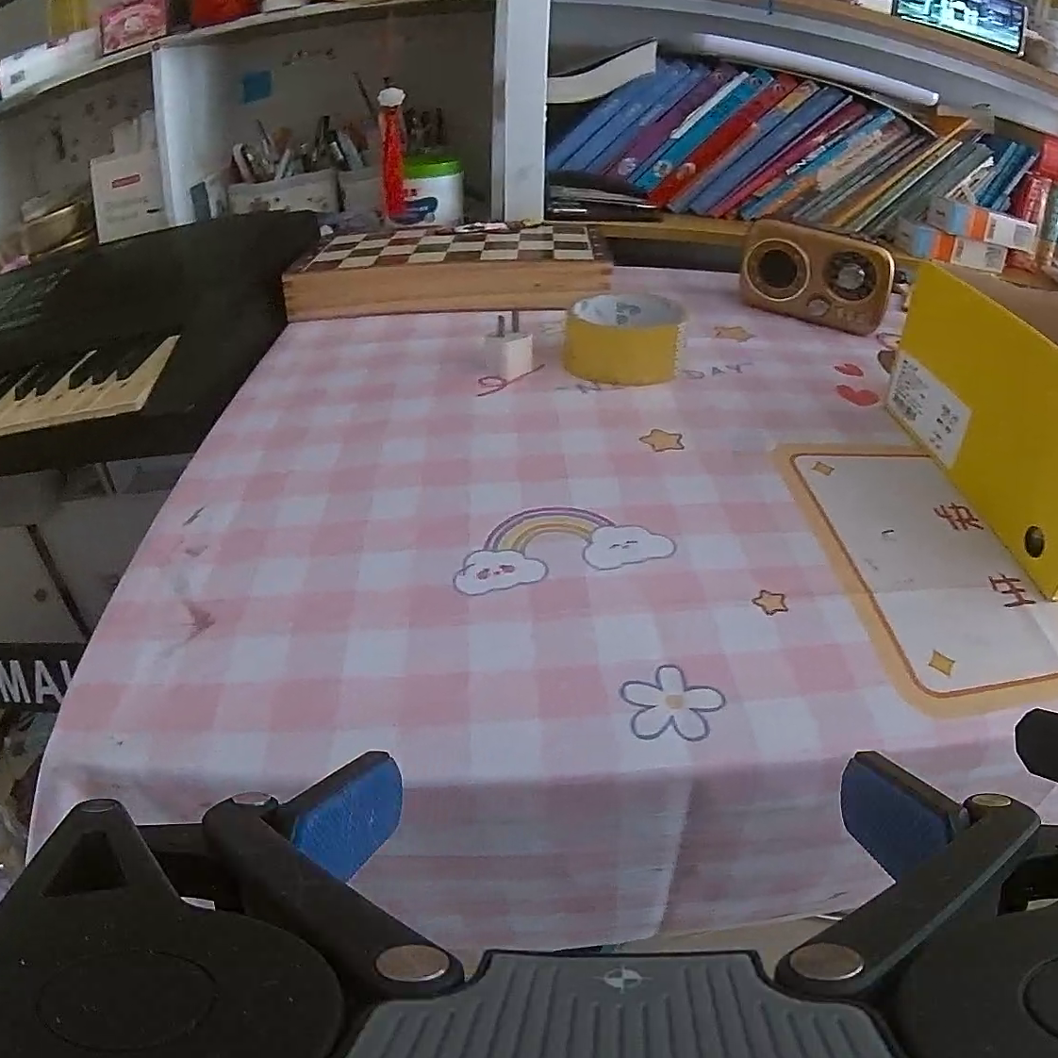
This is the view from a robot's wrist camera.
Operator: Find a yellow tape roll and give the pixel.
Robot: (623,338)
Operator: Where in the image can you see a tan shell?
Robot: No tan shell visible.
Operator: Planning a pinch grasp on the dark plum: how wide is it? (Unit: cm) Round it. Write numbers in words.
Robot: Not in this picture.
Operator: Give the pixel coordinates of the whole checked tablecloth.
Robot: (454,491)
